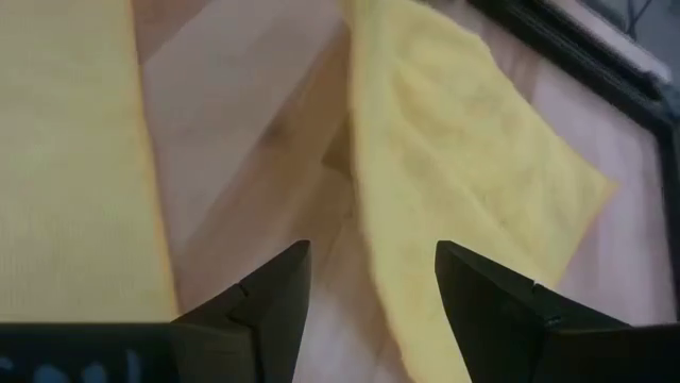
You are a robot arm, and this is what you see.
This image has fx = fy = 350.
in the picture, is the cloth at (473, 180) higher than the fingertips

yes

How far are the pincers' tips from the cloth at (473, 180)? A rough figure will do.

195 mm

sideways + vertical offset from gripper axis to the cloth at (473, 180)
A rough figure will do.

right: 95 mm, down: 31 mm

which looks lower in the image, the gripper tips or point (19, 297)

point (19, 297)

